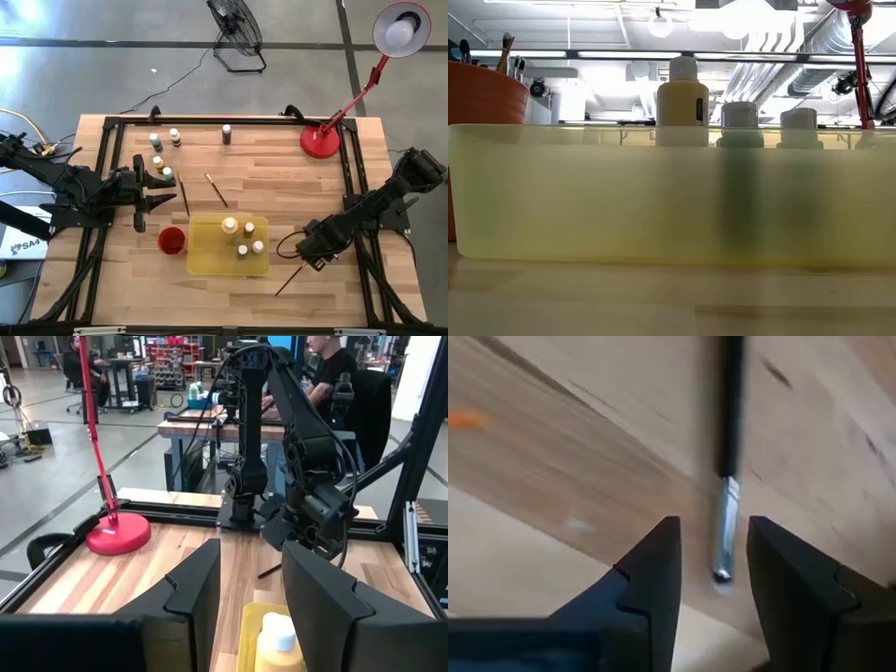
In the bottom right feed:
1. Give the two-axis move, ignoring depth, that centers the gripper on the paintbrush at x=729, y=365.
1 mm right / 44 mm up.
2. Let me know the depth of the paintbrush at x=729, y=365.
97 mm.
